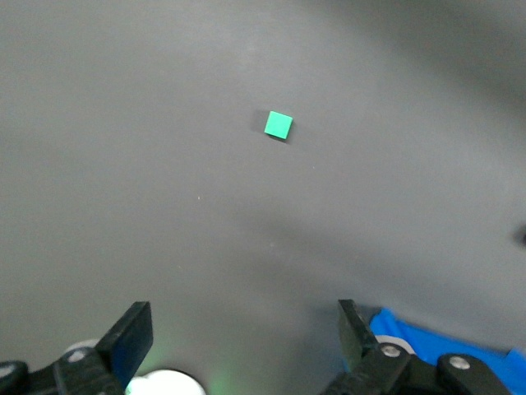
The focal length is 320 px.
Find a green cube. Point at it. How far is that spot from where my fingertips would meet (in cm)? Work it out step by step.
Where the fingertips would meet: pixel (245, 321), depth ≈ 16.4 cm
Green cube: pixel (278, 123), depth ≈ 51.1 cm
Forward = object depth − fingertip depth = 51.1 − 16.4 = 34.7 cm
Right of the fingertips ≈ 3.1 cm
Down from the fingertips ≈ -18.6 cm
Straight-line distance = √(forward² + right² + down²) = √(34.7² + 3.1² + (-18.6)²) = 39.5 cm
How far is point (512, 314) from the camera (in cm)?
60.7
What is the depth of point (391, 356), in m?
0.101
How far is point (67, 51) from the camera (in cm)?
52.9
